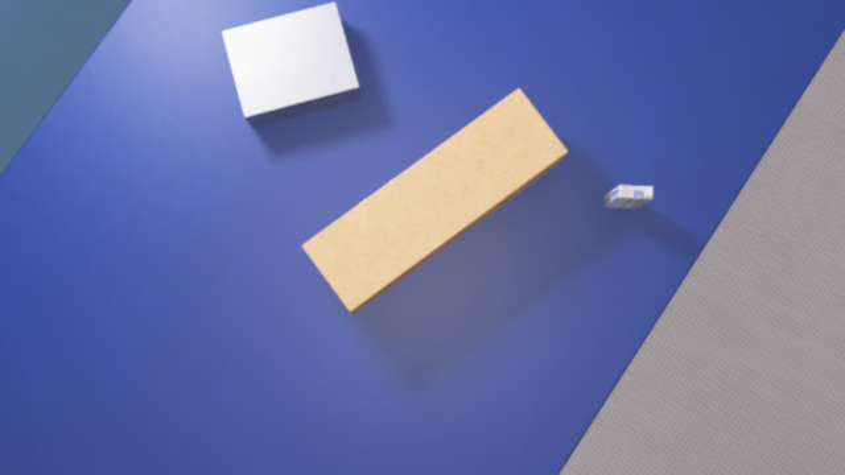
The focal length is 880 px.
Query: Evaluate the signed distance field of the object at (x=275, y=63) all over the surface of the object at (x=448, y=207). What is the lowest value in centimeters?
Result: About 8.6 centimetres
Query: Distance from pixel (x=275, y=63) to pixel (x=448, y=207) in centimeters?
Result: About 19.6 centimetres
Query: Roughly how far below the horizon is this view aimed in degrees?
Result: About 84°
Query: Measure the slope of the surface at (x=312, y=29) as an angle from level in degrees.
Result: About 0°
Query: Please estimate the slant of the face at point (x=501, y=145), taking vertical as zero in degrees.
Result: About 90°
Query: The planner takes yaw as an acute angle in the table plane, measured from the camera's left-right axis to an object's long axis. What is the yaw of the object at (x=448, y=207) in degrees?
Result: About 37°
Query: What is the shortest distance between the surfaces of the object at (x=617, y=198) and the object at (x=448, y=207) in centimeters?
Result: About 5.1 centimetres
